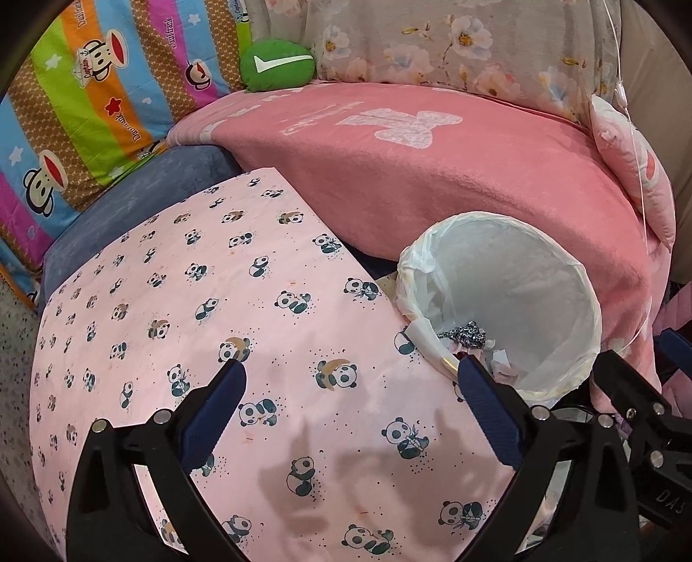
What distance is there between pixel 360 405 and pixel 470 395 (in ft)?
0.390

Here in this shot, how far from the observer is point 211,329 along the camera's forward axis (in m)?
0.246

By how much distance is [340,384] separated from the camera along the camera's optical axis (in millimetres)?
208

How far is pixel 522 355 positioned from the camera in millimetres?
367

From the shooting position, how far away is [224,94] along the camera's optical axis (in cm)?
86.9

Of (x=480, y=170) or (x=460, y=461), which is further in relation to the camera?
(x=480, y=170)

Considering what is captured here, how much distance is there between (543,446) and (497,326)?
0.417 m

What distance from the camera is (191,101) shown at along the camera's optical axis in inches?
29.46

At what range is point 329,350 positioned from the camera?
0.228 m

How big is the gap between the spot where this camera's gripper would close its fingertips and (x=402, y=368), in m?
0.099

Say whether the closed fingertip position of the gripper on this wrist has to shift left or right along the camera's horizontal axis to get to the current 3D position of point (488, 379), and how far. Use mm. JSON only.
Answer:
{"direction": "right", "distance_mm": 52}

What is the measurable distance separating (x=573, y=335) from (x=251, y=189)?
1.732 ft

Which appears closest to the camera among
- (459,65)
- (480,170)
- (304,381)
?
(304,381)

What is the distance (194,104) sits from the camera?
77.2cm

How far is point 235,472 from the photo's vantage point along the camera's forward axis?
0.521 ft

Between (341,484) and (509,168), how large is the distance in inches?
18.84

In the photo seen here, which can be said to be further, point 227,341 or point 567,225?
point 567,225

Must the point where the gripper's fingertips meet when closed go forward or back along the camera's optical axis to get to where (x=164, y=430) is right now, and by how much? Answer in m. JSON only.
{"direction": "back", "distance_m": 0.074}

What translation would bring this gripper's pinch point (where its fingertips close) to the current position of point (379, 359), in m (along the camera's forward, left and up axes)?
(0.089, -0.023, -0.030)

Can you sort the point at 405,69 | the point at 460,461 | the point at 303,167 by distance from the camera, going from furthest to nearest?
1. the point at 405,69
2. the point at 303,167
3. the point at 460,461

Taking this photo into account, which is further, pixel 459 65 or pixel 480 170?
pixel 459 65

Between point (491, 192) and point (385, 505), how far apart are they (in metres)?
0.396

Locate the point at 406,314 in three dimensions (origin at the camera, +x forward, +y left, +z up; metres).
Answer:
(0.236, -0.049, -0.028)

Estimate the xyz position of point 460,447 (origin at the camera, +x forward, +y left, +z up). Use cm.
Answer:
(16.4, -8.3, -12.6)

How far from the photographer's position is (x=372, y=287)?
0.883 ft

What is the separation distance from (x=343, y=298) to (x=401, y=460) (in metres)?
0.158

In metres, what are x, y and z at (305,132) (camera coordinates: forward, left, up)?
(0.479, 0.096, 0.311)
